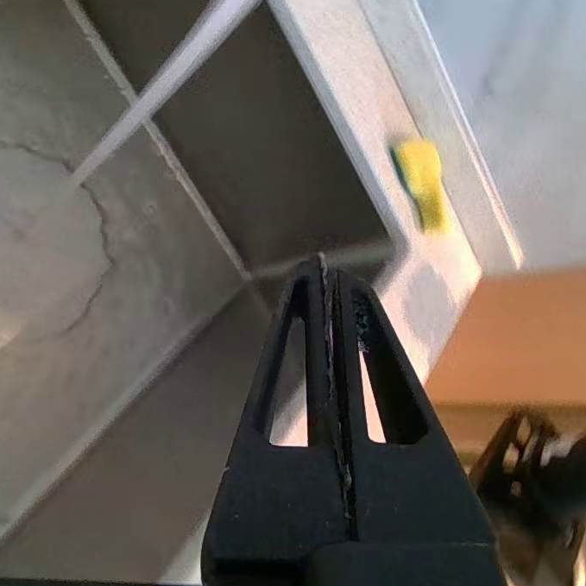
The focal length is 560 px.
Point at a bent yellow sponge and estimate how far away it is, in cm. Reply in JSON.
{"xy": [423, 182], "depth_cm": 54.8}
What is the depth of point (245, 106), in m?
0.54
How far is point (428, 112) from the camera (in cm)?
56.5
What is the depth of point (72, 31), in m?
0.58
